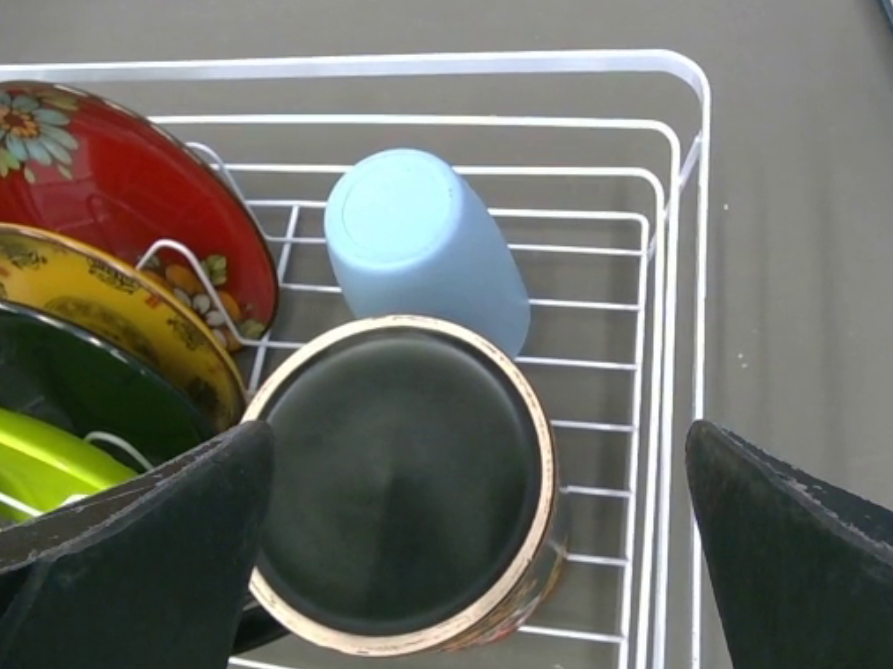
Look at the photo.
Relative to the end effector, the light-blue cup @ 423,249 falls on the left.
The camera is separated from the light-blue cup @ 423,249 by 23 cm.
To reach the dark mug @ 400,477, the hand has to go left.
From the end effector fingertips to the black dish @ 39,389 it is 21 cm.
The dark mug @ 400,477 is at a depth of 20 cm.
